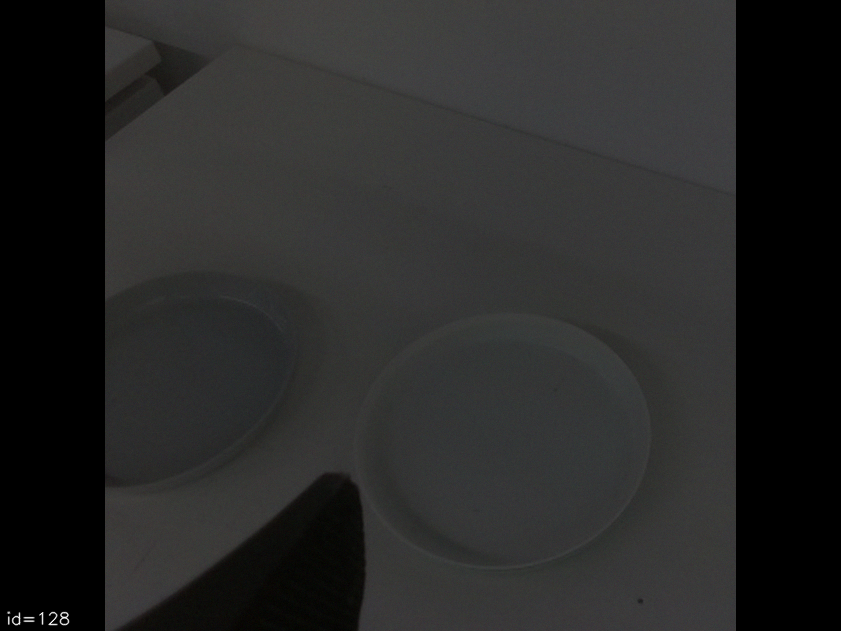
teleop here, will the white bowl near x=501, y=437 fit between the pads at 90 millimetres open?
No
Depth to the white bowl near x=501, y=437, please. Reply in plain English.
519 millimetres from the camera.
